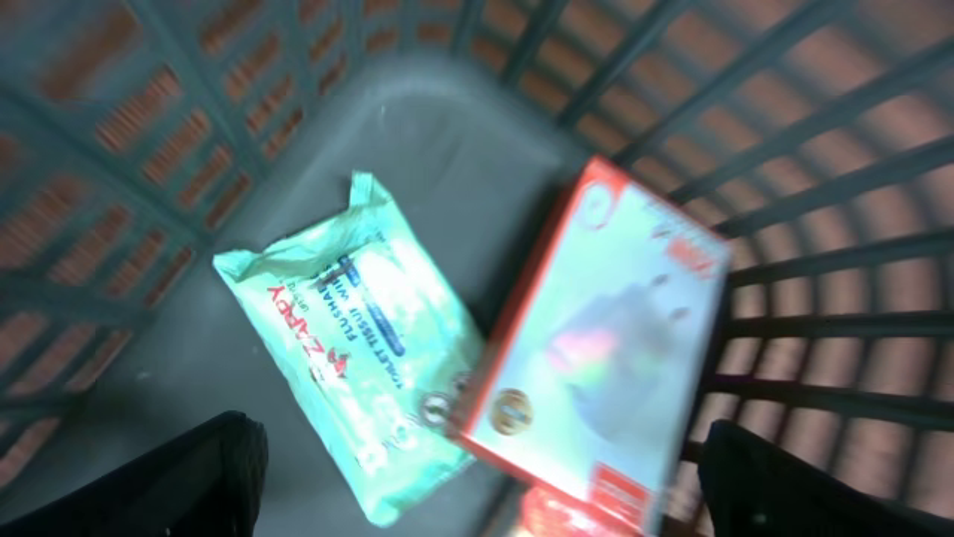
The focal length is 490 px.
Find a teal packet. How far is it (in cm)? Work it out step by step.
Position in the image: (352, 306)
Edge pixels: (305, 230), (453, 473)
Apparent size = √((453 − 305)² + (473 − 230)²) = 285 px
True size ≈ 12.3 cm
Distance = focal length × true size ÷ apparent size = 490 × 12.3 ÷ 285 = 21.1 cm
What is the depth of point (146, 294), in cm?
17.3
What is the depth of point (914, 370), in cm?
16.5
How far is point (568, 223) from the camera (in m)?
0.209
